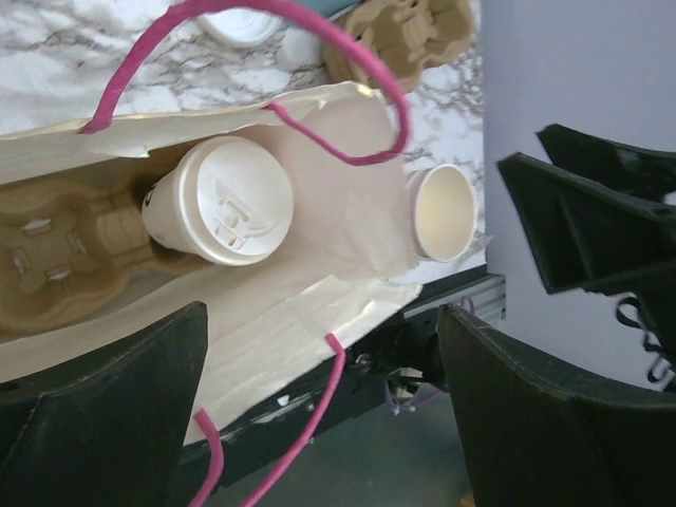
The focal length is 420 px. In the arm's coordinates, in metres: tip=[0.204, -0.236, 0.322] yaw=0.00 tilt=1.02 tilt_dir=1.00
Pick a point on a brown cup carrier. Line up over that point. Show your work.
Brown cup carrier: at (76, 242)
Going straight down, the gripper lands at: (129, 264)
Gap right in the image ≈ -0.033 m
Gap up in the image ≈ 0.018 m
Image right, in the arm's axes = (cos(yaw), sin(yaw)) = (cos(0.00), sin(0.00)) = (1.000, 0.000)
Image up, in the arm's axes = (-sin(yaw), cos(yaw)) = (0.000, 1.000)
Move = gap right × image right + gap up × image up = -0.033 × (1.000, 0.000) + 0.018 × (0.000, 1.000) = (-0.033, 0.018) m
Goal = tip + move = (0.204, -0.236) + (-0.033, 0.018) = (0.171, -0.218) m
Length of the move = √((-0.033)² + 0.018²) = 0.038 m
Lined up already (within 0.02 m)? 0.038 ≥ 0.02, so no
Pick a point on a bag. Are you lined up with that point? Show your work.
Bag: at (322, 284)
Going straight down, the gripper lands at: (129, 264)
Gap right in the image ≈ 0.069 m
Gap up in the image ≈ -0.007 m
Image right, in the arm's axes = (cos(yaw), sin(yaw)) = (cos(0.00), sin(0.00)) = (1.000, 0.000)
Image up, in the arm's axes = (-sin(yaw), cos(yaw)) = (0.000, 1.000)
Move = gap right × image right + gap up × image up = 0.069 × (1.000, 0.000) + (-0.007) × (0.000, 1.000) = (0.069, -0.007) m
Goal = tip + move = (0.204, -0.236) + (0.069, -0.007) = (0.273, -0.243) m
Length of the move = √(0.069² + (-0.007)²) = 0.069 m
Lined up (within 0.02 m)? 0.069 ≥ 0.02, so no
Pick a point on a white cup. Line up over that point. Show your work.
White cup: at (222, 208)
Going straight down, the gripper lands at: (129, 264)
Gap right in the image ≈ 0.028 m
Gap up in the image ≈ 0.042 m
Image right, in the arm's axes = (cos(yaw), sin(yaw)) = (cos(0.00), sin(0.00)) = (1.000, 0.000)
Image up, in the arm's axes = (-sin(yaw), cos(yaw)) = (0.000, 1.000)
Move = gap right × image right + gap up × image up = 0.028 × (1.000, 0.000) + 0.042 × (0.000, 1.000) = (0.028, 0.042) m
Goal = tip + move = (0.204, -0.236) + (0.028, 0.042) = (0.232, -0.194) m
Length of the move = √(0.028² + 0.042²) = 0.050 m
Lined up already (within 0.02 m)? 0.050 ≥ 0.02, so no
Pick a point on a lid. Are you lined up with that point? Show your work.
Lid: at (236, 26)
Going straight down, the gripper lands at: (129, 264)
Gap right in the image ≈ 0.109 m
Gap up in the image ≈ 0.229 m
Image right, in the arm's axes = (cos(yaw), sin(yaw)) = (cos(0.00), sin(0.00)) = (1.000, 0.000)
Image up, in the arm's axes = (-sin(yaw), cos(yaw)) = (0.000, 1.000)
Move = gap right × image right + gap up × image up = 0.109 × (1.000, 0.000) + 0.229 × (0.000, 1.000) = (0.109, 0.229) m
Goal = tip + move = (0.204, -0.236) + (0.109, 0.229) = (0.313, -0.007) m
Length of the move = √(0.109² + 0.229²) = 0.254 m
Lined up (within 0.02 m)? 0.254 ≥ 0.02, so no
